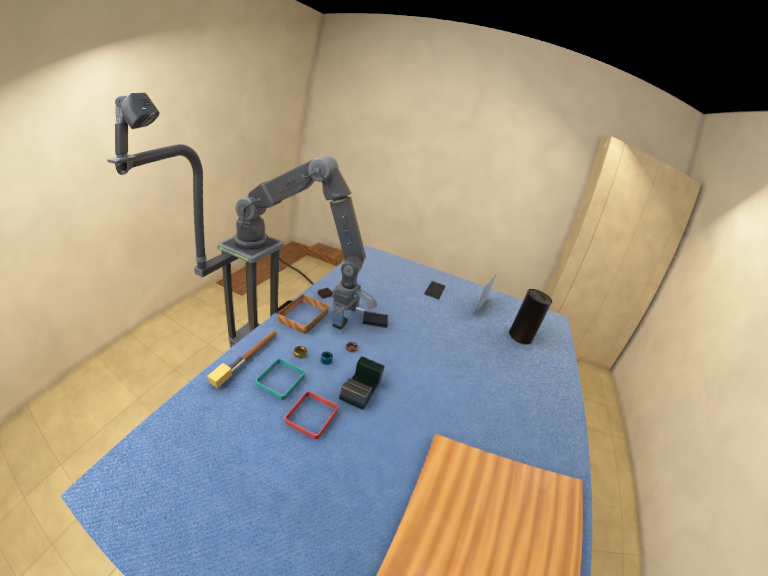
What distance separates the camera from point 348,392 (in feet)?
2.722

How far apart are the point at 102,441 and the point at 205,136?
76.85 inches

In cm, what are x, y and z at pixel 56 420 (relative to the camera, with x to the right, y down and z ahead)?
(-175.0, 70.8, 101.8)

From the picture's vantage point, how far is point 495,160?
7.719ft

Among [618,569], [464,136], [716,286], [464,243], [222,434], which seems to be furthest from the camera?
[464,243]

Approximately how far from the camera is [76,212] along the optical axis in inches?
45.50

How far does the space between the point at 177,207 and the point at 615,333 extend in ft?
11.270

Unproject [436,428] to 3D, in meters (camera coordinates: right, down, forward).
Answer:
(0.141, 0.378, 0.821)

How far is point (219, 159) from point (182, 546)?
2321mm

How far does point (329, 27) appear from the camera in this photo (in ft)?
7.514

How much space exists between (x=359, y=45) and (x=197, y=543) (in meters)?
3.200

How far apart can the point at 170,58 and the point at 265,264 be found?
6.256ft

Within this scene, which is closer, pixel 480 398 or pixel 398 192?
pixel 480 398

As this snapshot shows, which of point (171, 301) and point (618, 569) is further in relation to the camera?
point (171, 301)

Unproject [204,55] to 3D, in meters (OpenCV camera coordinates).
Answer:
(-1.137, -1.473, 1.493)

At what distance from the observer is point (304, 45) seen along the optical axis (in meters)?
2.273

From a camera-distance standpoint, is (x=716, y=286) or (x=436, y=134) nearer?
(x=716, y=286)

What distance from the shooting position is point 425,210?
2748mm

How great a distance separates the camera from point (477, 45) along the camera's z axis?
199.1 centimetres

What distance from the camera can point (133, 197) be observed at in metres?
1.495

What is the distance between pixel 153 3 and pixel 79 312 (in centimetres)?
179.8

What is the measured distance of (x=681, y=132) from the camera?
1610 mm

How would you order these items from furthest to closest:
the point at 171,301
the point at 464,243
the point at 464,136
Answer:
the point at 464,243 > the point at 464,136 > the point at 171,301
